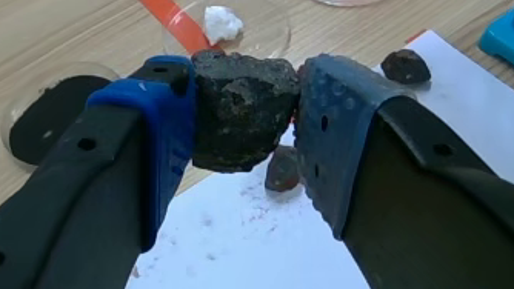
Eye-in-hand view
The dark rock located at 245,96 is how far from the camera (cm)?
14.3cm

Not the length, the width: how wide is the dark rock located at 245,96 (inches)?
0.9in

